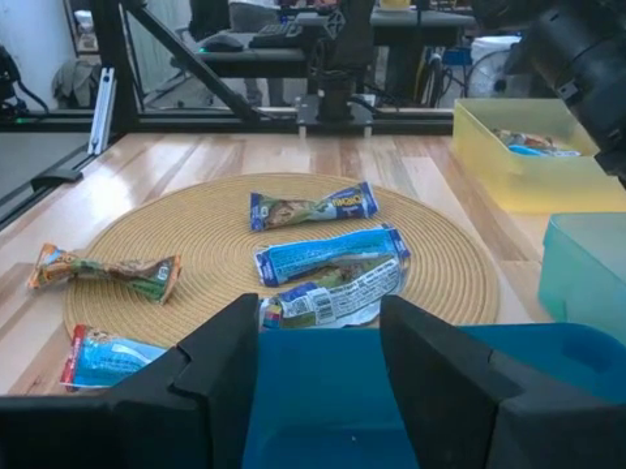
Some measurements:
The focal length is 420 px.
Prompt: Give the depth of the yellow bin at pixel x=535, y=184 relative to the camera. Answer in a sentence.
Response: The distance from the camera to the yellow bin comes out to 44.9 cm.

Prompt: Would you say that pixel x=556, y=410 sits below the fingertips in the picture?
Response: Yes.

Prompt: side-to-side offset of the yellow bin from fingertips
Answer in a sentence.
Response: Lining my fingers up with the yellow bin takes a sideways move of 26.1 cm right.

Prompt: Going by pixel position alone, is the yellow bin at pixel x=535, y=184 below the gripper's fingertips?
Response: No.

